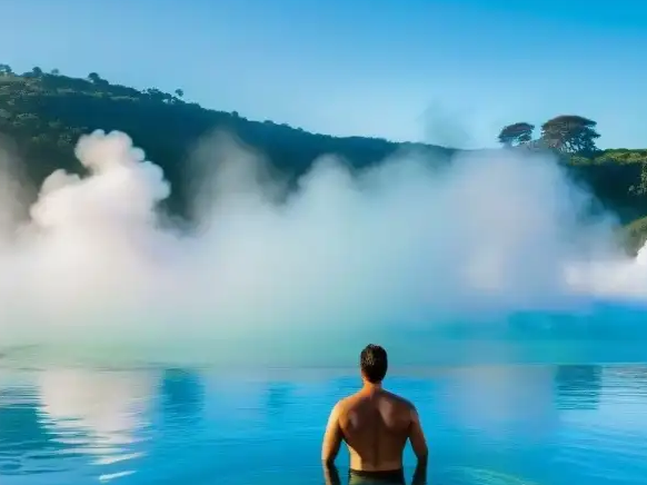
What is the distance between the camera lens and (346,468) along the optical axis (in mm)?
7932

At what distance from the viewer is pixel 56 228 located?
173ft

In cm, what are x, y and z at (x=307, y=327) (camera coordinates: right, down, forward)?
(-35, 191, 2217)

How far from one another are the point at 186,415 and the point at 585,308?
61.6 feet

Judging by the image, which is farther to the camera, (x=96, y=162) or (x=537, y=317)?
(x=96, y=162)

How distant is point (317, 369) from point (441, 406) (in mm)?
3790

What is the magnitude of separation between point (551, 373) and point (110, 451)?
7571 millimetres

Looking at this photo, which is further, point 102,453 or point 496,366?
point 496,366

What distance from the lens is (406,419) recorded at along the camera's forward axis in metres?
6.93

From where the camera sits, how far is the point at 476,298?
3031 cm

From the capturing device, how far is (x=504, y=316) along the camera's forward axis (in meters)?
25.0

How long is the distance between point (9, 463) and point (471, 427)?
4509mm

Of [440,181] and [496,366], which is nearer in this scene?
[496,366]

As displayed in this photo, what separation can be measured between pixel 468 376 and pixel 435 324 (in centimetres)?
909

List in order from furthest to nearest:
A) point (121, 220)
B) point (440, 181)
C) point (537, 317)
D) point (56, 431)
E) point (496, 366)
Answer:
point (440, 181) → point (121, 220) → point (537, 317) → point (496, 366) → point (56, 431)

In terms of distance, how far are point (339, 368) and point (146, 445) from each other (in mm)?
6013

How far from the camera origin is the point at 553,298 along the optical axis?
31465 millimetres

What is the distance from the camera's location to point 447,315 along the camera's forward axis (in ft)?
83.0

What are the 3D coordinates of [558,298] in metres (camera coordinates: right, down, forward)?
(7.53, 1.80, 31.49)

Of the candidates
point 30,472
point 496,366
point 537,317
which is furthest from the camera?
point 537,317

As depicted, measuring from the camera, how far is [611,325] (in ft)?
75.0

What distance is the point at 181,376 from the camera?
1432 centimetres

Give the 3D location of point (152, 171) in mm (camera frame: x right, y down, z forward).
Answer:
(-13098, -5380, 77765)
